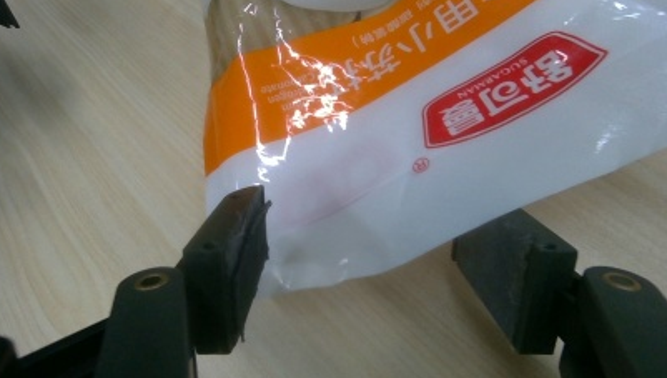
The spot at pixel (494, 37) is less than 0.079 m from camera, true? no
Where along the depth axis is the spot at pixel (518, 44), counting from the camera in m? 0.105 m
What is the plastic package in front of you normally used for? It is used to hold and store a product such as a food ingredient.
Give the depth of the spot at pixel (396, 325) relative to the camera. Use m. 0.114 m
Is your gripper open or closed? Open
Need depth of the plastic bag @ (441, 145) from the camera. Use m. 0.104 m
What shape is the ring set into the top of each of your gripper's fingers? Round
